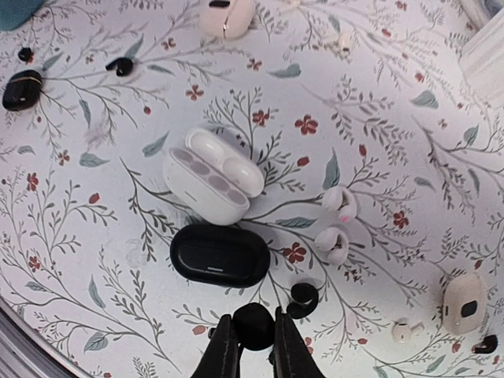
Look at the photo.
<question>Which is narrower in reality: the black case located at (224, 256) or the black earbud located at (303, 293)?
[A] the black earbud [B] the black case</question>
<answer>[A] the black earbud</answer>
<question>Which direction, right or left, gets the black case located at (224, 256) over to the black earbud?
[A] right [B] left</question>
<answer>[A] right</answer>
